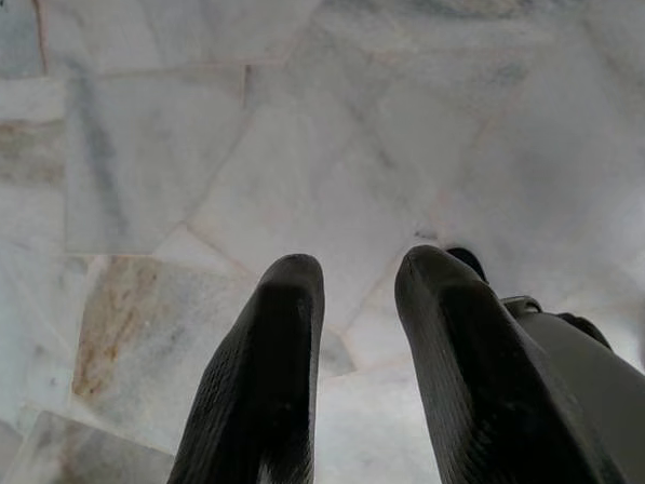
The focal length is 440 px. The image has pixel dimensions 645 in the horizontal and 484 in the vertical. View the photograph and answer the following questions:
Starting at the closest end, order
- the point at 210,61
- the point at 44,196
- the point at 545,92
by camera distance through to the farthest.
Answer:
the point at 545,92 → the point at 210,61 → the point at 44,196

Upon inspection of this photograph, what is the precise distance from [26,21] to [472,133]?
85.2 centimetres

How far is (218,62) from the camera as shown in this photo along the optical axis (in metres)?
0.73

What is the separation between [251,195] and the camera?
0.72 metres

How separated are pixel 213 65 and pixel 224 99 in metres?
0.06

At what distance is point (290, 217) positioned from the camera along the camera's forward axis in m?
0.70

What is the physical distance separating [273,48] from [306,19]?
67 millimetres

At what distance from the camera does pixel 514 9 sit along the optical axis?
0.62 metres

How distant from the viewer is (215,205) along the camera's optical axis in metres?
0.74

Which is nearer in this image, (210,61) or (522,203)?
(522,203)

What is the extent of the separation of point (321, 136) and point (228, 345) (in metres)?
0.65

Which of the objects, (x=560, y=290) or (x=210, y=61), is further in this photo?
(x=210, y=61)

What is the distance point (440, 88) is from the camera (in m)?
0.64

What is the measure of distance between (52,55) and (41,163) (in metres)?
0.20

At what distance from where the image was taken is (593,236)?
0.60m

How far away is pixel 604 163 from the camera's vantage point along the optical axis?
1.957 ft

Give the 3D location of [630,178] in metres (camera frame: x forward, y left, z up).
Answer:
(0.590, -0.419, 0.086)

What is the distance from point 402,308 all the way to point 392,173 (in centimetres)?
58.2

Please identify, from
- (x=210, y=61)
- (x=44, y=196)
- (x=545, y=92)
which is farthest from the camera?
(x=44, y=196)

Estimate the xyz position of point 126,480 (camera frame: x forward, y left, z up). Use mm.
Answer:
(806, 354, -432)

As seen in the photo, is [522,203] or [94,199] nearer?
[522,203]

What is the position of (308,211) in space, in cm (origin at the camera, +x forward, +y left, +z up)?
(69.6, 2.2, 4.9)

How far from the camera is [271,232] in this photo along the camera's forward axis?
0.71m
